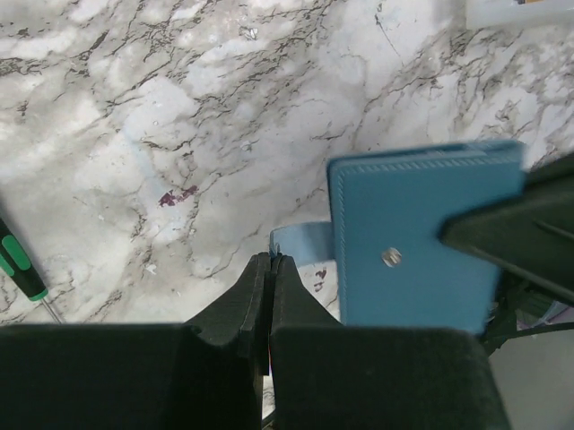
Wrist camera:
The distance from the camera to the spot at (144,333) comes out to 0.03 meters.
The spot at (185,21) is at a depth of 0.20 meters.
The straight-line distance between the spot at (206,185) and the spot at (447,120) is 0.22 meters.
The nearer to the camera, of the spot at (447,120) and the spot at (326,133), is the spot at (326,133).
